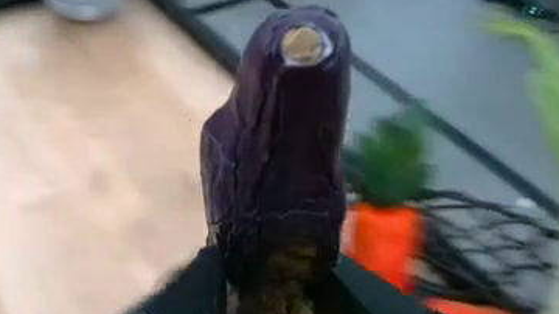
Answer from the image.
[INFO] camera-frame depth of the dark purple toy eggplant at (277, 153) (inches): 3
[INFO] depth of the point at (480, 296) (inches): 13
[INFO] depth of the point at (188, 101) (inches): 20
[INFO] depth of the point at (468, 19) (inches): 91
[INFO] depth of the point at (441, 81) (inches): 78
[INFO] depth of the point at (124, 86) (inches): 20
